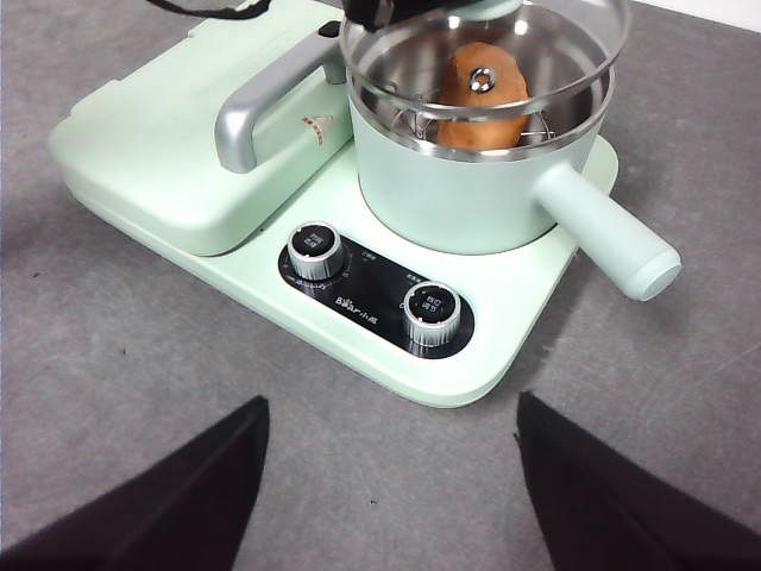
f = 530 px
Question: How far away is the potato at 482,93 from the hand's fingertips? Answer in cm.
Answer: 24cm

